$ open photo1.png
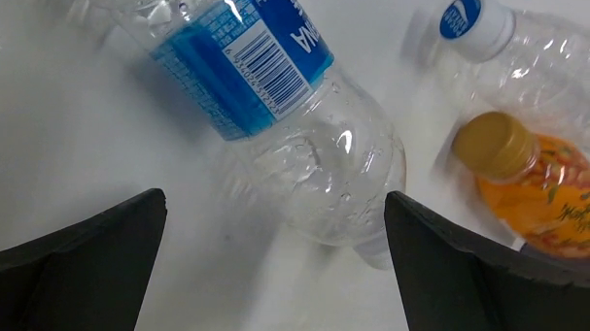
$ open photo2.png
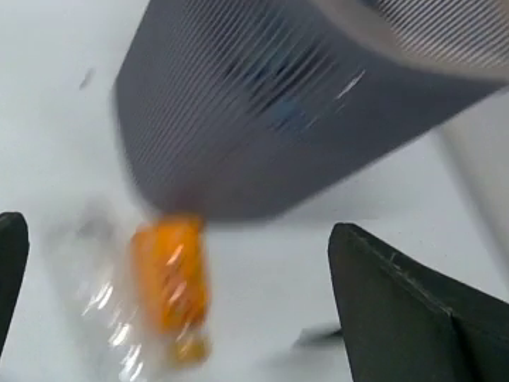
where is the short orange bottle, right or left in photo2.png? left
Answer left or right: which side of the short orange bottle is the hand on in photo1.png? left
